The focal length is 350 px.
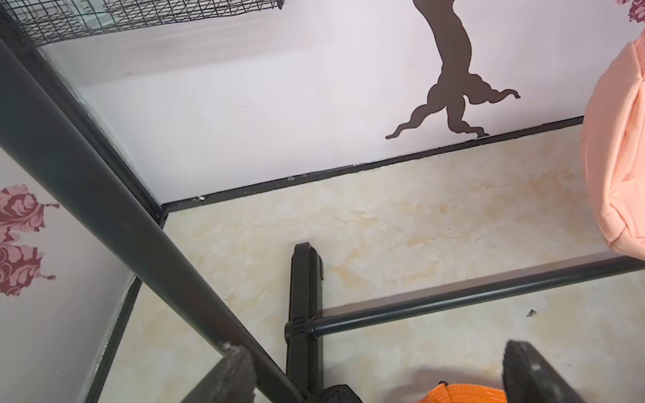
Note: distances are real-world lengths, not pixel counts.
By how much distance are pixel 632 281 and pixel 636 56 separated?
0.331 m

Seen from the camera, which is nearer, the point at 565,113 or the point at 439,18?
the point at 439,18

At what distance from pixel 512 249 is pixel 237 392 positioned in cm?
45.9

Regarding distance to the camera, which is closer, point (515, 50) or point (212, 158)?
point (515, 50)

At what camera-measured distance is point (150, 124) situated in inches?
23.53

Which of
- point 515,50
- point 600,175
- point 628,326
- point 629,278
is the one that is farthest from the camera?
point 515,50

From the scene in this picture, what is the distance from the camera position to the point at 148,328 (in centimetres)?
53.1

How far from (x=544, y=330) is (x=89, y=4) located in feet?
2.167

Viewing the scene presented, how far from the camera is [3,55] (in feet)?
0.428

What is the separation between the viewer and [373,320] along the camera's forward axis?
0.438 meters

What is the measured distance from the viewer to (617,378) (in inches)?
13.39

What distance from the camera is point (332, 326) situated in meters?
0.435

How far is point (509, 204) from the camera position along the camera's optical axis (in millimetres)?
504

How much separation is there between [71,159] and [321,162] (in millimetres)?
516

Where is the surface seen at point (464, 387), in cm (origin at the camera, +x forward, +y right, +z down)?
(33.8, 13.8, 16.6)

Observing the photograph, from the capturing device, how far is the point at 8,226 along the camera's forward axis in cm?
48.0

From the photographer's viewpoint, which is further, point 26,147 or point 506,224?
point 506,224

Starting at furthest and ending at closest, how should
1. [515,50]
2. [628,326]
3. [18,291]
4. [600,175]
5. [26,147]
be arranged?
[515,50], [18,291], [628,326], [600,175], [26,147]

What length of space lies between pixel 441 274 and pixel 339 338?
15.2 centimetres

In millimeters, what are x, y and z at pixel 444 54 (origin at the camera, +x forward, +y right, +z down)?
(535, 199, -224)

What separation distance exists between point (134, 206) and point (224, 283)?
381mm

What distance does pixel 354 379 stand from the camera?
41.5cm

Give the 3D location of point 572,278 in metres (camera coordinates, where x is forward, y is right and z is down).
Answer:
(0.406, 0.309, 0.090)
